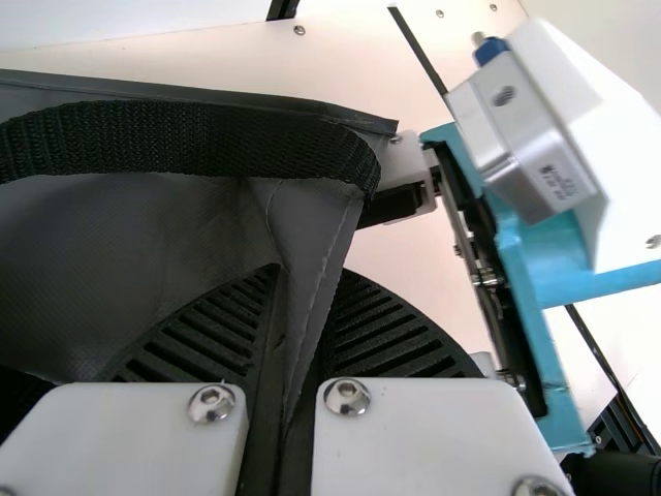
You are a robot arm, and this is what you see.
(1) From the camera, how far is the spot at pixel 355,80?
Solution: The depth is 49.9 centimetres.
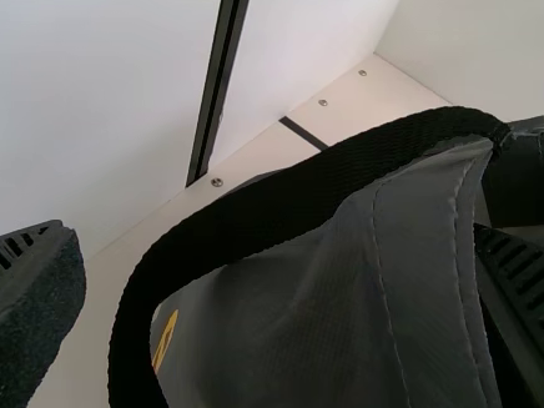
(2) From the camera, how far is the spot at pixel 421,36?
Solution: The depth is 83.9 centimetres.
